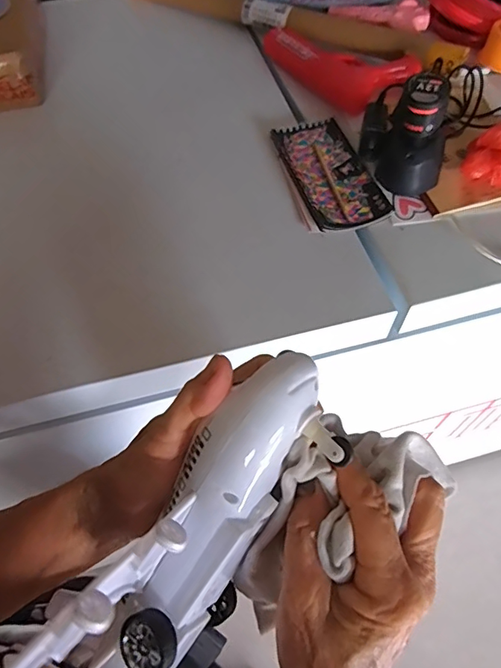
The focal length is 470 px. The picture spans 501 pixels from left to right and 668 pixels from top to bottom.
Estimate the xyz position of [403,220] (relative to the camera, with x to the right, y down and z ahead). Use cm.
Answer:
(16.7, -12.4, 51.5)

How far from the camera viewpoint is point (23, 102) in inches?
24.91

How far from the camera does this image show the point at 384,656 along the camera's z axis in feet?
0.659

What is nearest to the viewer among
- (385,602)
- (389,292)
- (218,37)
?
(385,602)

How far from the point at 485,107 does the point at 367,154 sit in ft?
0.569

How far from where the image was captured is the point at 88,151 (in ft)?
2.282

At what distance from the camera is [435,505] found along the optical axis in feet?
0.746

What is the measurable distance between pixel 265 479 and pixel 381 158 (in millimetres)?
435

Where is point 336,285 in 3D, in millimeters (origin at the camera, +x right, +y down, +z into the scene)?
(88, -49, 480)

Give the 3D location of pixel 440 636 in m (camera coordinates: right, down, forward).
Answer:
(0.429, 0.682, 1.077)

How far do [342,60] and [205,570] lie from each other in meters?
0.647

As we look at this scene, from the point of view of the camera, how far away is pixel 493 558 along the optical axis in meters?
1.166

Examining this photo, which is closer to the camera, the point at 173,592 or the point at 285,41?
the point at 173,592

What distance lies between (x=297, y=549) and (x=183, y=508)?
0.183 feet

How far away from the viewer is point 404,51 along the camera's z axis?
62.9 centimetres

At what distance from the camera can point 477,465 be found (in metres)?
1.307

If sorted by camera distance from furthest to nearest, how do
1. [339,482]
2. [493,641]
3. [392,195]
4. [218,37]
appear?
[493,641] → [218,37] → [392,195] → [339,482]

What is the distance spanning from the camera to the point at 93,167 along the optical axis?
703 millimetres

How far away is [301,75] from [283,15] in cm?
11.6

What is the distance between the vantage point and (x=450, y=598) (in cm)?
111.0

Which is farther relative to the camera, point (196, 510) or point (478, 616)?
point (478, 616)

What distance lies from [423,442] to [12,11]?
2.503 ft

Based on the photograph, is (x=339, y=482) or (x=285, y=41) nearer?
(x=339, y=482)
